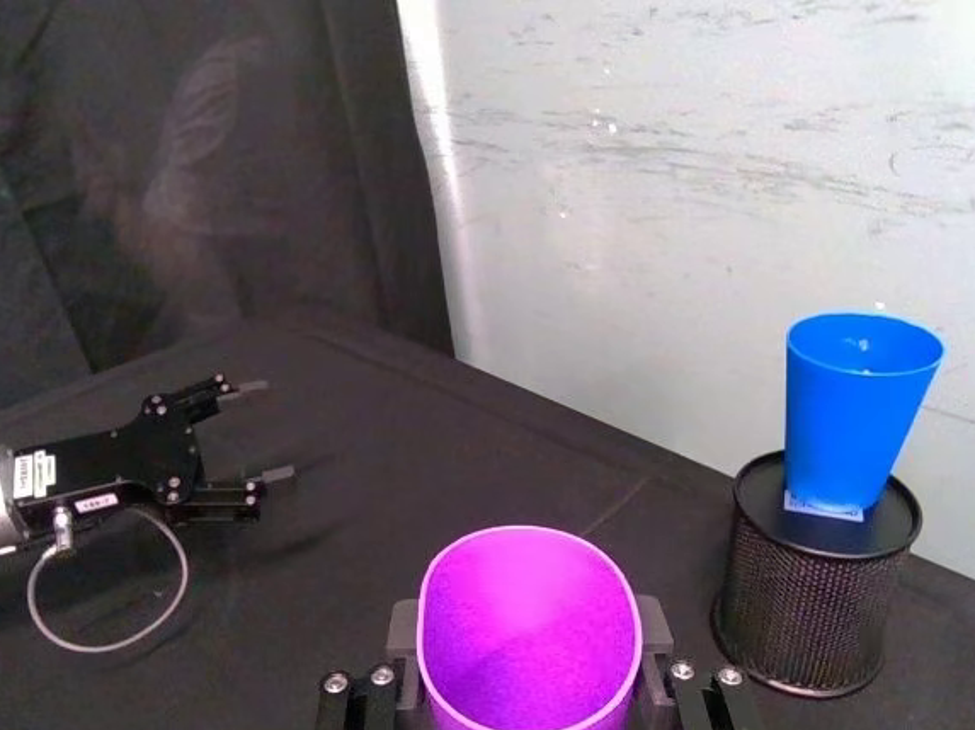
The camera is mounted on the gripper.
Work out whether the blue cup near (870, 382) or the small sticker near (831, 511) is the more distant one. Reply in plain English.
=> My answer is the small sticker.
how long is the thing, the blue cup near (870, 382)
(in cm) Reply in plain English.
=> Estimated 9.1 cm.
